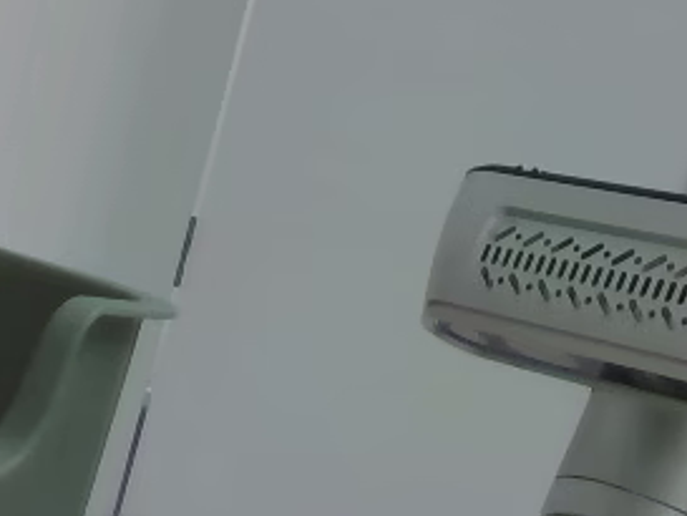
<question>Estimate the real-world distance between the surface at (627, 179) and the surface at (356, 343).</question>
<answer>182mm</answer>
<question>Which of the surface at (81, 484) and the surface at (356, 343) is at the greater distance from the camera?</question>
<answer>The surface at (356, 343)</answer>
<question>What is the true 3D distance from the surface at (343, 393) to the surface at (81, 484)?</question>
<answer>544mm</answer>
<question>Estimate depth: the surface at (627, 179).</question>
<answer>869mm</answer>
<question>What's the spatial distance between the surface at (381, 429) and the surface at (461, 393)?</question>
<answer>52mm</answer>
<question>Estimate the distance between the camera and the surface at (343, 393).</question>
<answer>905mm</answer>
